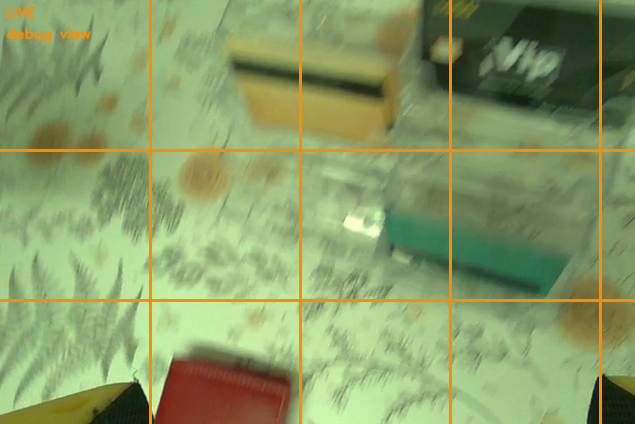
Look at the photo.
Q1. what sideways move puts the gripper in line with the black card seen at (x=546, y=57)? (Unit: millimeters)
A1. right 74 mm

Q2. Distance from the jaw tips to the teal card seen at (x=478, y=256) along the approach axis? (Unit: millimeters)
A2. approx. 133 mm

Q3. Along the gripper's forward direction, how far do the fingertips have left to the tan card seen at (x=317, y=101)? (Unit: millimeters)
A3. approx. 164 mm

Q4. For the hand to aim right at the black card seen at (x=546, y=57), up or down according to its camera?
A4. up

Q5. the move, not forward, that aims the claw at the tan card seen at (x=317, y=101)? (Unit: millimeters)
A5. left 25 mm; up 34 mm

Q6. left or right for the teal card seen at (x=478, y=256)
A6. right

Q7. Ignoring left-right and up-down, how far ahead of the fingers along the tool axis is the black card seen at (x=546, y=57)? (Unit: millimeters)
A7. approx. 126 mm

